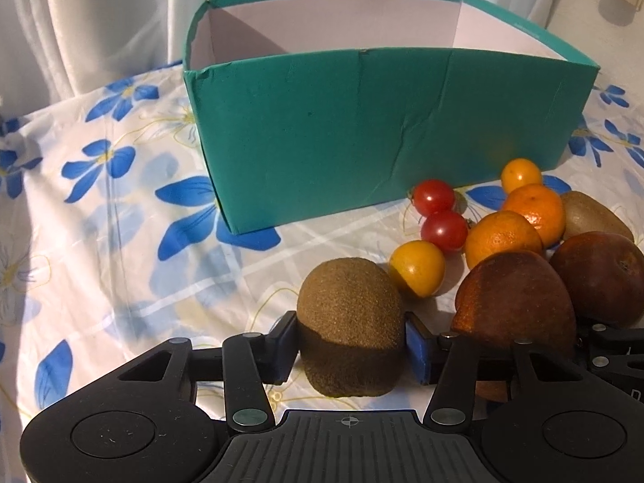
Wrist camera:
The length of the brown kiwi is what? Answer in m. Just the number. 0.058
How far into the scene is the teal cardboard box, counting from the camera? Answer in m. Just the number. 0.161
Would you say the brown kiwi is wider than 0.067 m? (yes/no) no
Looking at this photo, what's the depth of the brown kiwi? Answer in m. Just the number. 0.124
